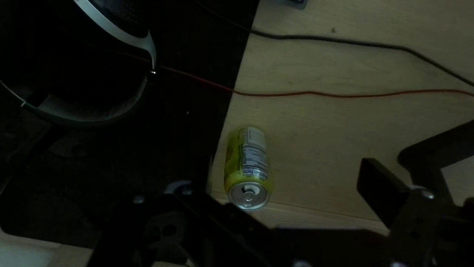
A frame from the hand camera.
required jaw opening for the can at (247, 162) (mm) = 62
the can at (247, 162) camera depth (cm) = 35
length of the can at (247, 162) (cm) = 13
